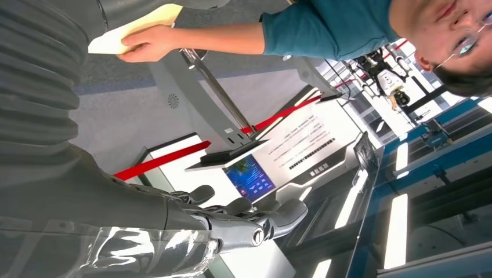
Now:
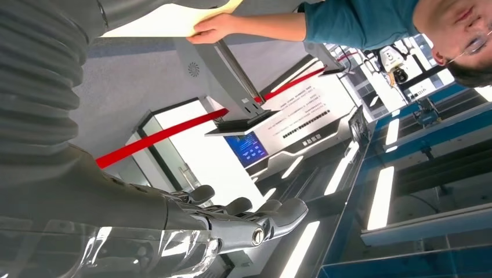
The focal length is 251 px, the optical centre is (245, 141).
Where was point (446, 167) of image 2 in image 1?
[466, 192]
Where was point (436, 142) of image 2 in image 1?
[450, 165]
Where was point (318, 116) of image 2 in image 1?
[324, 145]
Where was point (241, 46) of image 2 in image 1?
[234, 79]
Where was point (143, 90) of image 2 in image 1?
[134, 127]
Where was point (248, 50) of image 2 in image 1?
[243, 83]
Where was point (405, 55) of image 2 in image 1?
[404, 78]
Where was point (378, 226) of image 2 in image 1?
[396, 264]
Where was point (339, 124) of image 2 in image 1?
[346, 151]
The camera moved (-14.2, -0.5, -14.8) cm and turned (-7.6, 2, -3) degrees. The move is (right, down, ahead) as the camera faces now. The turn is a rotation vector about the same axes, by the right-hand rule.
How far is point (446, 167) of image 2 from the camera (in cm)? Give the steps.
Match in image 1: (466, 192)
Lens distortion: small
Without the rotation = (466, 192) rotated by (7.6, -2, 3) degrees = (445, 168)
Disparity in x = 445 - 446 = -1 px, too small to triangulate
Depth ≈ 321.0 cm
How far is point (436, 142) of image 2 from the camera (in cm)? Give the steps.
Match in image 1: (450, 165)
Lens distortion: small
Without the rotation = (450, 165) rotated by (7.6, -2, 3) degrees = (434, 142)
Disparity in x = 434 - 436 = -2 px, too small to triangulate
Depth ≈ 377.4 cm
